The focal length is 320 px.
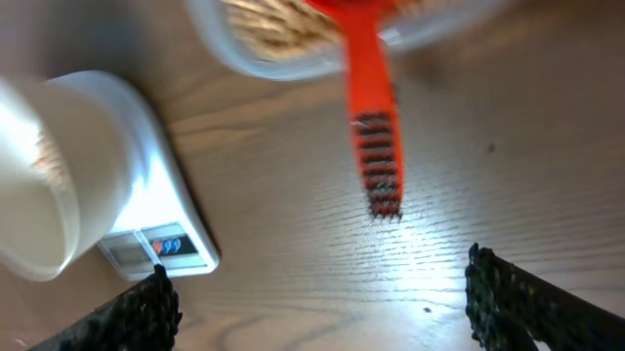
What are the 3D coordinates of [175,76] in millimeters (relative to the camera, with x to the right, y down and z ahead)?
(-115, -83, 270)

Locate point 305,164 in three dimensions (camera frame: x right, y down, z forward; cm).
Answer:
(-0.3, -0.7, 25.0)

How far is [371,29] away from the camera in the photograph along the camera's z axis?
139mm

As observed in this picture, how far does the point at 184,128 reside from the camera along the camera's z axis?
0.932 feet

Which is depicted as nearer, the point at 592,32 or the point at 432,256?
the point at 592,32

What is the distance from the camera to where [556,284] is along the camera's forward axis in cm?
20.7

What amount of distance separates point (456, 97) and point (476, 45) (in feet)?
0.102

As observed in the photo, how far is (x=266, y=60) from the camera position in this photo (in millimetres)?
164

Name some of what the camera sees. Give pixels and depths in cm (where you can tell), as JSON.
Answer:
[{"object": "red scoop", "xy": [369, 116], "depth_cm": 13.7}, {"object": "clear plastic tub", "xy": [220, 39]}]

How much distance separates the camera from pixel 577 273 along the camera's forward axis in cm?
20.1

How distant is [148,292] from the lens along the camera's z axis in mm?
84

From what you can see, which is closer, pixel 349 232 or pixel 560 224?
pixel 560 224

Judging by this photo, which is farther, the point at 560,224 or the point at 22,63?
the point at 22,63

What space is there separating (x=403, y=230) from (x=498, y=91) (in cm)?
11.2

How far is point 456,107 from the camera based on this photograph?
0.646ft

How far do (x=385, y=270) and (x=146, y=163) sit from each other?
225 millimetres

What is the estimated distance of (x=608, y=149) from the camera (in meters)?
0.175

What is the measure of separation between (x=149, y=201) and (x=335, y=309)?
20.2 cm
